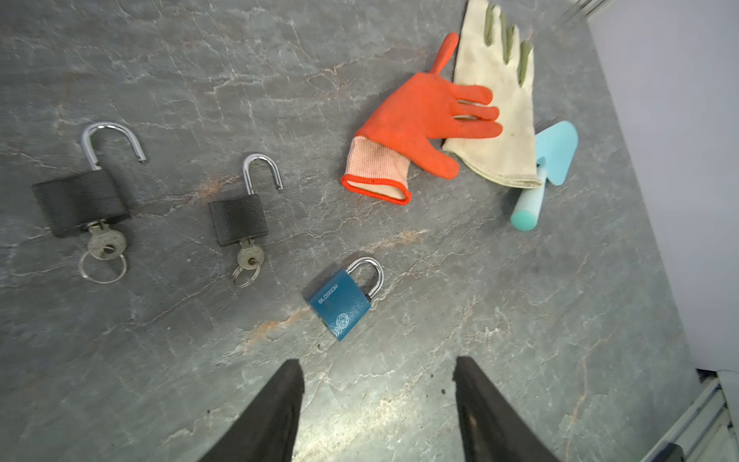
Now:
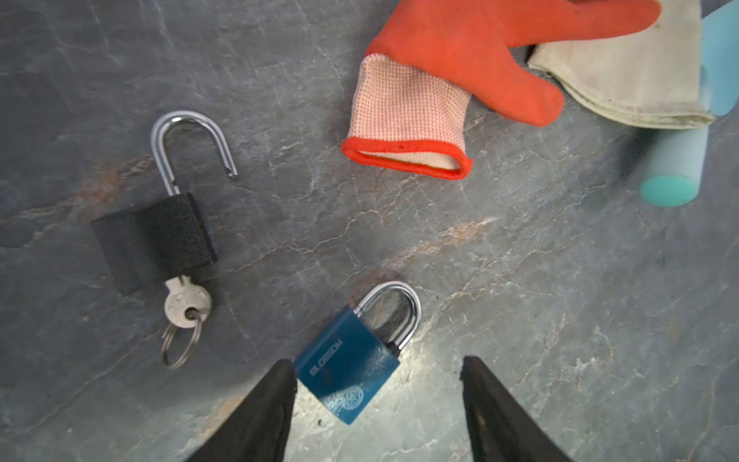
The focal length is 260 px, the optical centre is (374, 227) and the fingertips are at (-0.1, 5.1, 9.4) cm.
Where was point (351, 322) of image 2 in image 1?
[343, 276]
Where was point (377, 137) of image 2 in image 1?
[360, 175]
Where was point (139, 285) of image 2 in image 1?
[230, 239]
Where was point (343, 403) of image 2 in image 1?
[337, 323]
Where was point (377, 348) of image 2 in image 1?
[358, 293]
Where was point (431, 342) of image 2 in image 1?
[390, 302]
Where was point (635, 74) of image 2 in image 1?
[503, 158]
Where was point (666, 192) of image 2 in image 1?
[522, 221]
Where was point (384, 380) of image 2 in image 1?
[361, 313]
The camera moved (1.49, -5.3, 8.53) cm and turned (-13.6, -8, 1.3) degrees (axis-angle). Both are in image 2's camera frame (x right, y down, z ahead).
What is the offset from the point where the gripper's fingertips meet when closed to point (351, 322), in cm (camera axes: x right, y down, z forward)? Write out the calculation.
Same point in image 1: (343, 276)
Lens distortion: small
Without the rotation = (343, 276) rotated by (13.6, 8, -1.3) degrees = (380, 214)
Parallax in y = 214 − 322 = -108 px
Pixels from centre = 214 − 227 = -13 px
Depth = (focal length × move down − pixels from centre × move ahead) ÷ parallax = (260 × (-5.3) − (-13) × 8.53) ÷ (-108) = (-1378 − (-110.89)) ÷ (-108) = -1267.11 ÷ (-108) = 11.7 cm
Right of the camera ≈ -1.0 cm
Down from the camera ≈ 4.0 cm
From the fingertips = (right, down, depth) − fingertips = (-1.0, 4.0, 11.7) − (-0.1, 5.1, 9.4) = (-0.9, -1.1, 2.3) cm
Between the fingers? no
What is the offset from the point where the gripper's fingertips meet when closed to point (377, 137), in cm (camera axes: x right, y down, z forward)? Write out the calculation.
Same point in image 1: (360, 175)
Lens distortion: small
Without the rotation = (360, 175) rotated by (13.6, 8, -1.3) degrees = (395, 106)
Parallax in y = 106 − 137 = -31 px
Pixels from centre = 106 − 227 = -121 px
Depth = (focal length × move down − pixels from centre × move ahead) ÷ parallax = (260 × (-5.3) − (-121) × 8.53) ÷ (-31) = (-1378 − (-1032.13)) ÷ (-31) = -345.87 ÷ (-31) = 11.2 cm
Right of the camera ≈ 0.1 cm
Down from the camera ≈ -3.7 cm
From the fingertips = (right, down, depth) − fingertips = (0.1, -3.7, 11.2) − (-0.1, 5.1, 9.4) = (0.2, -8.8, 1.8) cm
Between the fingers? no
